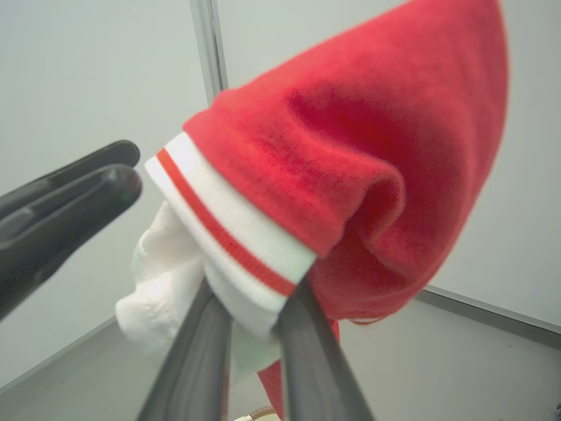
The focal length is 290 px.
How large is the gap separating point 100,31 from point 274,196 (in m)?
0.731

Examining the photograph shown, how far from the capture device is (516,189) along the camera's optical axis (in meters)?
0.608

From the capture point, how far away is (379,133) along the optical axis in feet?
0.239

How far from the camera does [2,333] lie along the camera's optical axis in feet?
1.760

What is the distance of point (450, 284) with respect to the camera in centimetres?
76.0

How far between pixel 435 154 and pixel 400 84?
21 millimetres

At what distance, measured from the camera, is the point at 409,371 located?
2.168 ft

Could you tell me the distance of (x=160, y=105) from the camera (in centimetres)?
70.6

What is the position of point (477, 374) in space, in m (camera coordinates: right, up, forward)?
(0.417, -0.350, 0.649)

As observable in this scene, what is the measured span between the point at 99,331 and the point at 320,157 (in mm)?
957

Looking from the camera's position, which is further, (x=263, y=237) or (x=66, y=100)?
(x=66, y=100)

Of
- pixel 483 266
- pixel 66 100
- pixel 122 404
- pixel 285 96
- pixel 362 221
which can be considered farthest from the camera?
pixel 483 266

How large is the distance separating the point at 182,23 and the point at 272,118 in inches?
32.68

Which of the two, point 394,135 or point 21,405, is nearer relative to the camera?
point 394,135

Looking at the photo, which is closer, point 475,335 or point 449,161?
point 449,161

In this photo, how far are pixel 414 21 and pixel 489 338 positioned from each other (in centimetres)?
87.6

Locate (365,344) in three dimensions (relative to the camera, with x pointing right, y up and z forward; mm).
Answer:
(205, -326, 727)

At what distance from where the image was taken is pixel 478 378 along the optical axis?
64.0 centimetres

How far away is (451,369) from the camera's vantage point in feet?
2.166

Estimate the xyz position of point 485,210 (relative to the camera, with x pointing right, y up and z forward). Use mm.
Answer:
(430, 1, 653)

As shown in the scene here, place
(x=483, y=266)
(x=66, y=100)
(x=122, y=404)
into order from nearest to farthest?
(x=66, y=100)
(x=122, y=404)
(x=483, y=266)

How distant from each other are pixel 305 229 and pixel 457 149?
0.043 meters

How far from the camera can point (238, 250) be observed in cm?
6.9
